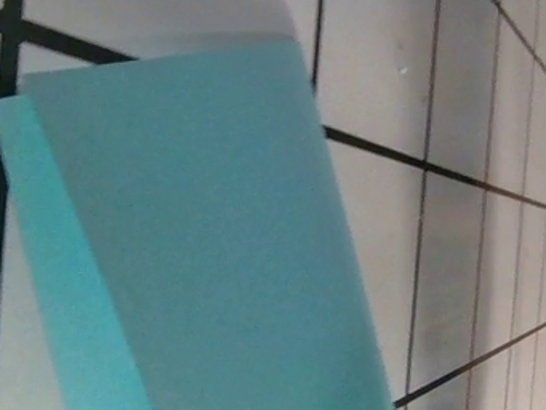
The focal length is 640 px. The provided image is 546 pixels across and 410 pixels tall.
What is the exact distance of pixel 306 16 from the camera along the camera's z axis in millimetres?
181

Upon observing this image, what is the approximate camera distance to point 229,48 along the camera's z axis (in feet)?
0.493

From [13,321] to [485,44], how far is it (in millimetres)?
299

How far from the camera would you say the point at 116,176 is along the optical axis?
11.8 centimetres

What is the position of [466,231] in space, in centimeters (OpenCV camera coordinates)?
(10.0, 1.4, 32.8)

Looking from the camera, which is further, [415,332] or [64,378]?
[415,332]

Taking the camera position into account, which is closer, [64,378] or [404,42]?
[64,378]

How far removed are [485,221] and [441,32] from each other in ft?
0.419

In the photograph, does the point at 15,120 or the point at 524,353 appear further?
the point at 524,353

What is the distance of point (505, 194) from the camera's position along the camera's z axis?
0.394 m

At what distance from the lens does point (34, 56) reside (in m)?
0.107

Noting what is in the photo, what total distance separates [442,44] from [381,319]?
0.125 meters

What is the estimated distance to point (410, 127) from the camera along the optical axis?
254 millimetres

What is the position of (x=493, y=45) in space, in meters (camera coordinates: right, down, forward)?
(0.122, -0.088, 0.354)

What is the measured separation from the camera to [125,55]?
12.4 cm

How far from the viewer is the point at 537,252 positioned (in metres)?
0.499

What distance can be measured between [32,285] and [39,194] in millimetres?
16
